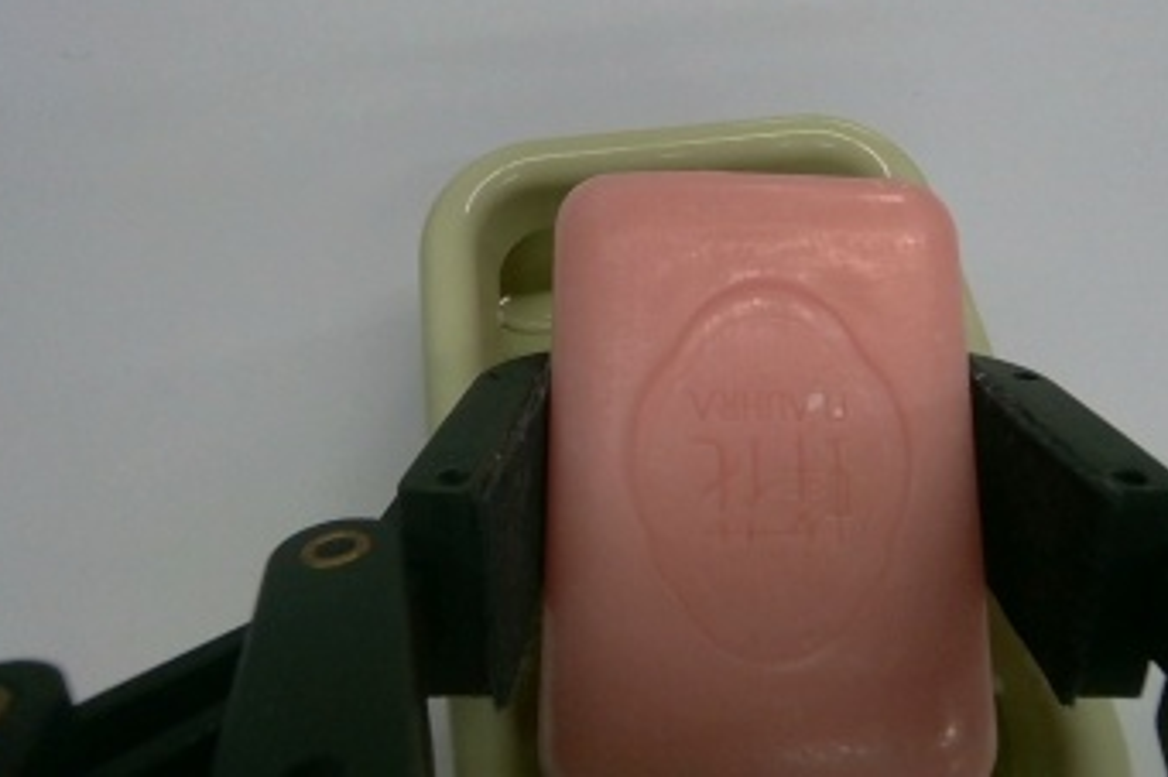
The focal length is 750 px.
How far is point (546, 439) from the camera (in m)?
0.09
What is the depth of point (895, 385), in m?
0.08
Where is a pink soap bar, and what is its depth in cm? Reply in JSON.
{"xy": [768, 617], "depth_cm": 7.7}
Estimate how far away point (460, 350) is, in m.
0.11
